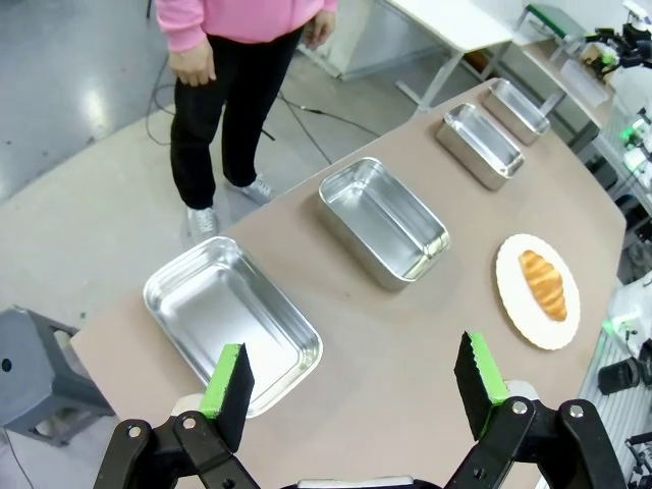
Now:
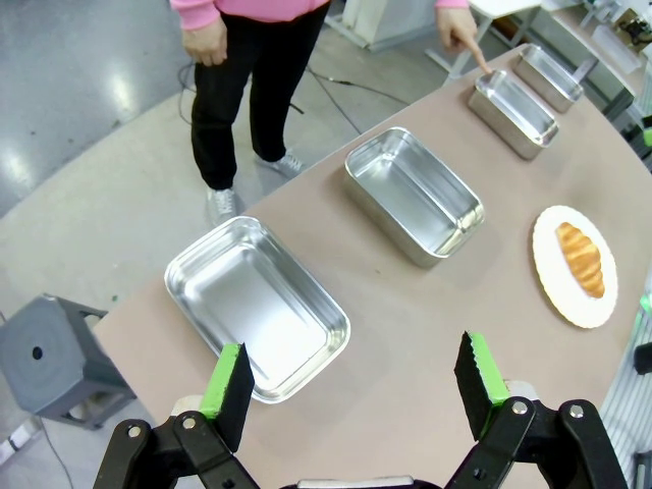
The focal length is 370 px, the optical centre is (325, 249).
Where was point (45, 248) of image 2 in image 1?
[14, 260]
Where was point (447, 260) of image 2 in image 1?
[414, 284]
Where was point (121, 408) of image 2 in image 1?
[87, 425]
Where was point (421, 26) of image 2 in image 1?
[393, 58]
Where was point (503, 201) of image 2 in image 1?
[468, 229]
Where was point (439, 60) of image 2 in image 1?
[409, 92]
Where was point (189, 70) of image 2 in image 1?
[166, 91]
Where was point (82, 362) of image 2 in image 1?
[51, 377]
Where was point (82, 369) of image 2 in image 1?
[51, 384]
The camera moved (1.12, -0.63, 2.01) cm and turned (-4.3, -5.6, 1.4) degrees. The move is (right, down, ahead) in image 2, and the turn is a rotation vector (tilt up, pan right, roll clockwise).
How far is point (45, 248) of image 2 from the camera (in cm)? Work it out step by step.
Match in image 1: (14, 260)
Lens distortion: too large to triangulate
Depth by eye ≈ 125.3 cm
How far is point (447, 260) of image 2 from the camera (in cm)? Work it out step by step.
Match in image 1: (414, 284)
Lens distortion: small
Corrected for the turn = (414, 284) rotated by (4.3, 5.6, -1.4) degrees = (453, 254)
Disparity in x = 453 - 447 = 6 px, too small to triangulate
Depth by eye ≈ 49.8 cm
